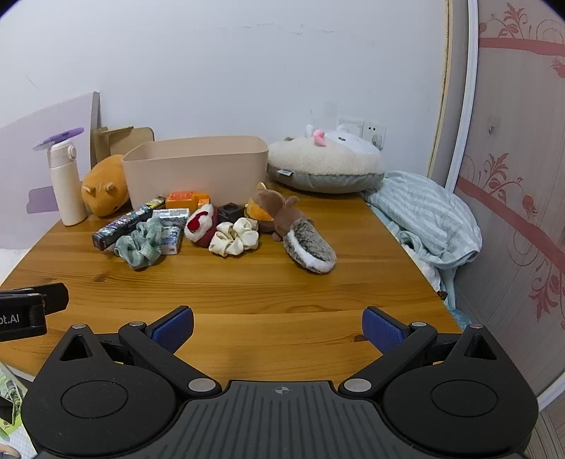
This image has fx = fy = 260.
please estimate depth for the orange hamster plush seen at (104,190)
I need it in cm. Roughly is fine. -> Around 42 cm.
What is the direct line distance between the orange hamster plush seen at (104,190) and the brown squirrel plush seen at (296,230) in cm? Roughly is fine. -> They're about 37 cm apart.
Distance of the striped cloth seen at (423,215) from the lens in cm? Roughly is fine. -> I'd estimate 55 cm.
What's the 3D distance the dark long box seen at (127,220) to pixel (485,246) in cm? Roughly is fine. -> Straight line: 90 cm.
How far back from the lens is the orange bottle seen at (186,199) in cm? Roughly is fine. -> Somewhere near 43 cm.
